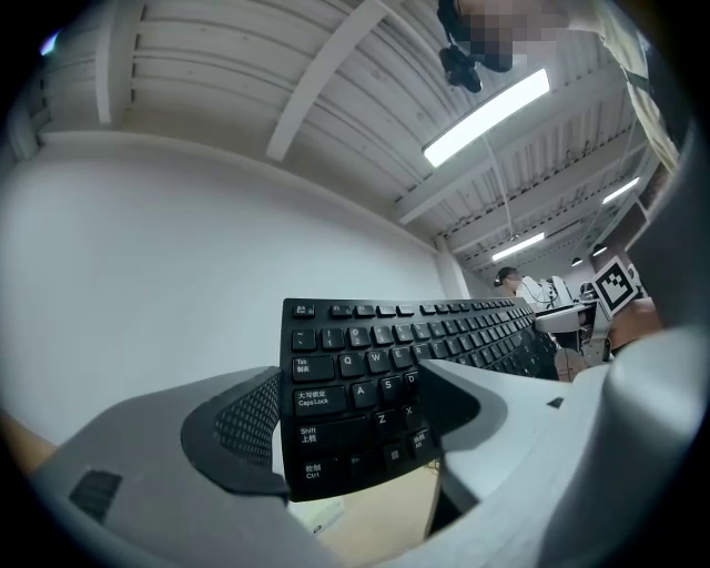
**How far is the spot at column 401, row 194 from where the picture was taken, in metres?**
It's about 2.101 m away.

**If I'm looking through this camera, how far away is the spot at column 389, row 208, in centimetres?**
Close to 217.5 cm.

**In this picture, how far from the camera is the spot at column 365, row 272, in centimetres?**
I'd estimate 154.8 cm.

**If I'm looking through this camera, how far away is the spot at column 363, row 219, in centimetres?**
183.6 cm, roughly.

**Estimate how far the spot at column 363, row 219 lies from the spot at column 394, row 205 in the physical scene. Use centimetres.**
It comes to 74.2 cm.

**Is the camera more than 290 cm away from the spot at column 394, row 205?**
No

